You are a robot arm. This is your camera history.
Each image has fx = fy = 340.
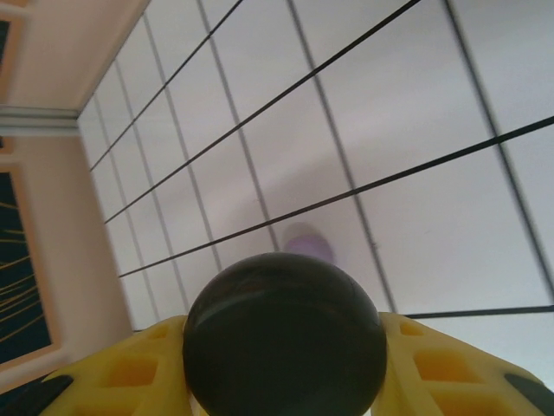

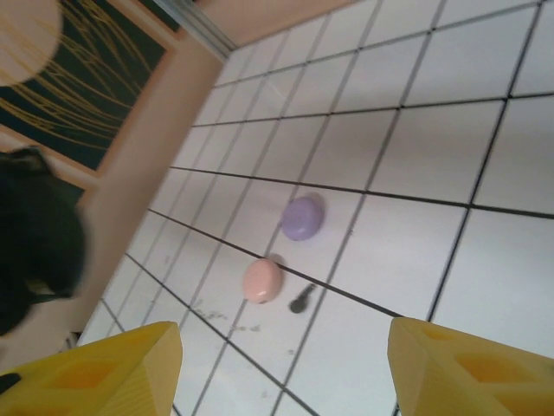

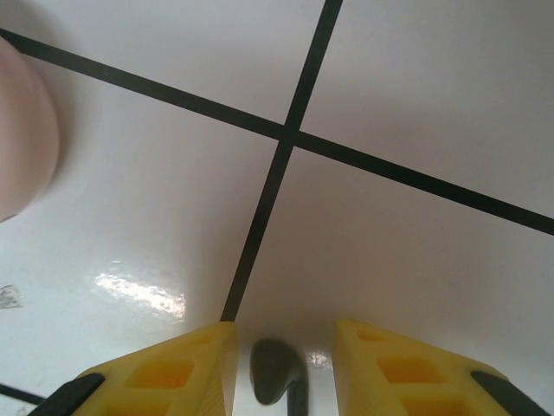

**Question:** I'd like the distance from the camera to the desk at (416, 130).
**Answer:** 8.4 centimeters

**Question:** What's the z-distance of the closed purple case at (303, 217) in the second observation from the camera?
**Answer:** 36.0 centimeters

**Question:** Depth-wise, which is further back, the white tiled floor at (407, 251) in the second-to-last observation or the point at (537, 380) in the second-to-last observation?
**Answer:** the white tiled floor at (407, 251) in the second-to-last observation

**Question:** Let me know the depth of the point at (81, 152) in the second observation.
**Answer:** 68.3 centimeters

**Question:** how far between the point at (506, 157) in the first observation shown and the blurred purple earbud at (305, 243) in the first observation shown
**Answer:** 15.2 centimeters

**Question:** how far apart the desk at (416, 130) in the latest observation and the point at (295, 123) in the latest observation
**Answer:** 3.0 centimeters

